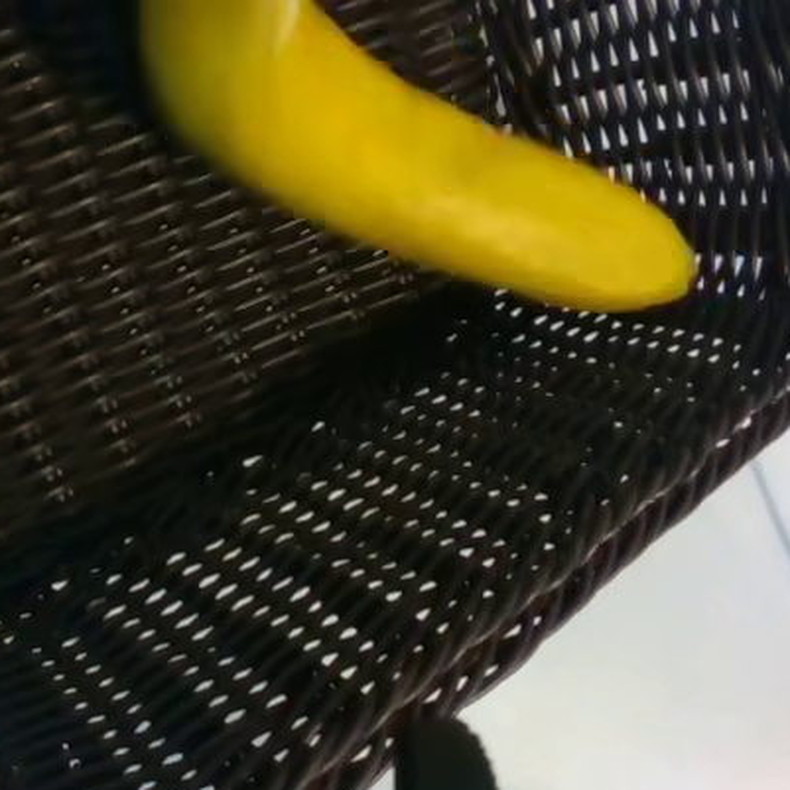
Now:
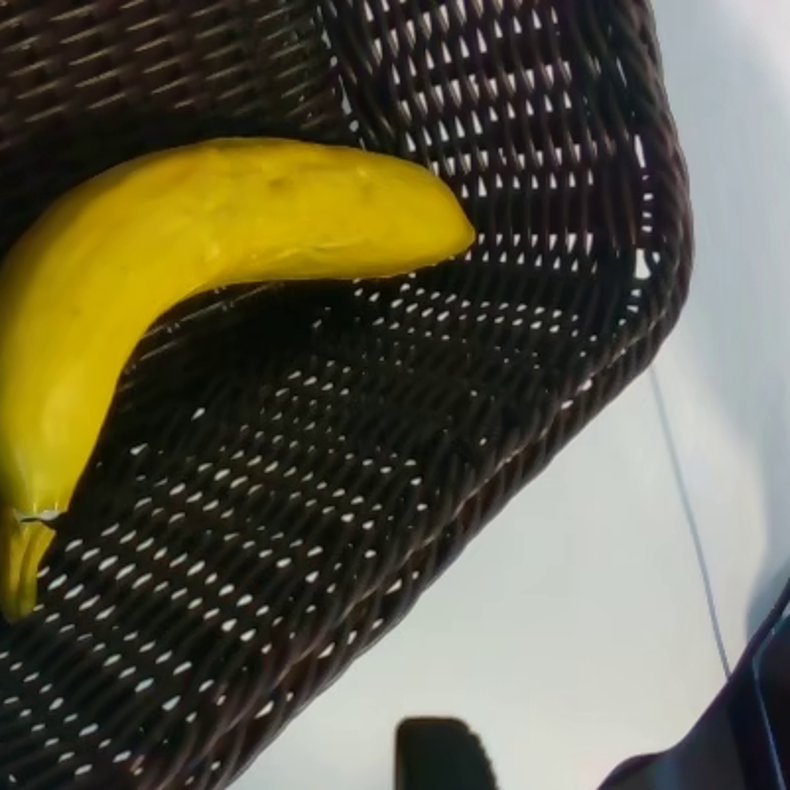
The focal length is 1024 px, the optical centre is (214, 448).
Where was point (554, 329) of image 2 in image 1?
[713, 359]
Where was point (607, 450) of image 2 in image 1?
[769, 489]
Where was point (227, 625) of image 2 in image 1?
[327, 659]
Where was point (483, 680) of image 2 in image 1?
[610, 728]
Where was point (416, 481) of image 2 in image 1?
[545, 518]
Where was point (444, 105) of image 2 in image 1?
[607, 111]
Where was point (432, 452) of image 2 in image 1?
[566, 486]
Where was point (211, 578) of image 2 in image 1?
[315, 606]
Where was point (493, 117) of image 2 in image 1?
[661, 125]
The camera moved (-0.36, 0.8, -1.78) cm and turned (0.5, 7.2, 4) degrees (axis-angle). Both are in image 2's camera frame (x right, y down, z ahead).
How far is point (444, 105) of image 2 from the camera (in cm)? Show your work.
Match in image 1: (607, 111)
Lens distortion: small
With the camera's turn undone = (607, 111) rotated by (-0.5, -7.2, -4) degrees = (442, 112)
Disparity in y = 112 − 105 = 7 px, too small to triangulate
Depth by eye ≈ 37.5 cm
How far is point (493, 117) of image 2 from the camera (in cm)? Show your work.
Match in image 1: (661, 125)
Lens distortion: small
With the camera's turn undone = (661, 125) rotated by (-0.5, -7.2, -4) degrees = (492, 124)
Disparity in y = 124 − 117 = 7 px, too small to triangulate
Depth by eye ≈ 36.7 cm
